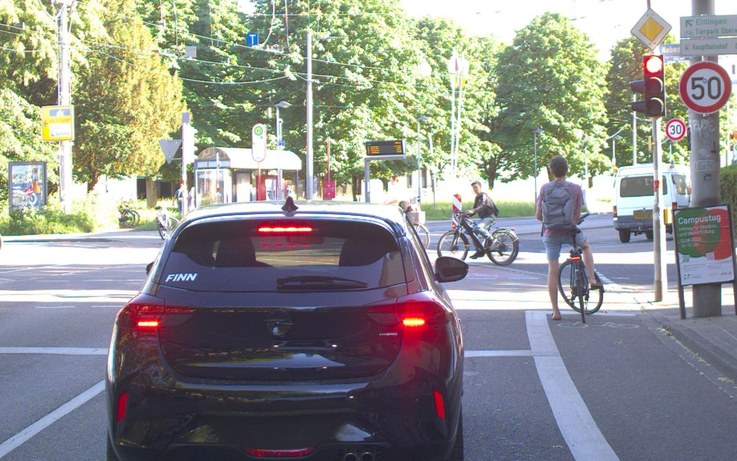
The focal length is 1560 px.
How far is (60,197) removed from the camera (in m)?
56.3

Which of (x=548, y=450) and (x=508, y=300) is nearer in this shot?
(x=548, y=450)

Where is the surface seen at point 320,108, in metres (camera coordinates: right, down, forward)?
(-2.39, -6.00, 77.41)

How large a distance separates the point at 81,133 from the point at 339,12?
21.3m

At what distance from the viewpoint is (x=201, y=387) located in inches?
275

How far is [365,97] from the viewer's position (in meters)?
76.0

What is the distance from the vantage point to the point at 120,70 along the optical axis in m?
64.1

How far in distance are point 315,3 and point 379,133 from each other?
7.64 meters

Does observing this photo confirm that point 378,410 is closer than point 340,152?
Yes

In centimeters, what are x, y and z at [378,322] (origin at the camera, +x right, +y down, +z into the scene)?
(4, 41, 695)

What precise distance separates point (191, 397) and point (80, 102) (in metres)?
49.4

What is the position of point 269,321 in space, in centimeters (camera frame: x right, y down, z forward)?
(-45, 40, 702)

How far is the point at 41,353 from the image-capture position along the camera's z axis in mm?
14252

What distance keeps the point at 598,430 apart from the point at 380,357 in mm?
3282

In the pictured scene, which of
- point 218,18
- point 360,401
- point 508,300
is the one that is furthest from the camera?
point 218,18

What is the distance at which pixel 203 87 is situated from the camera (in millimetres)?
75528

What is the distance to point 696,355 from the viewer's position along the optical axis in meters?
14.3

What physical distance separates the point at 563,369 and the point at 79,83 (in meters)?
44.8

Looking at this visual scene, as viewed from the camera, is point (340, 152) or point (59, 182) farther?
point (340, 152)

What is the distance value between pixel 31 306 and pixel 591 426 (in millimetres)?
11461

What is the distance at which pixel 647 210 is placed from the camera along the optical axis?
4433 cm

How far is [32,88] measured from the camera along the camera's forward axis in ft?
208

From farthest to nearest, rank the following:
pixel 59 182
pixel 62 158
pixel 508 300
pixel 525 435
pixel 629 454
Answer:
pixel 62 158, pixel 59 182, pixel 508 300, pixel 525 435, pixel 629 454
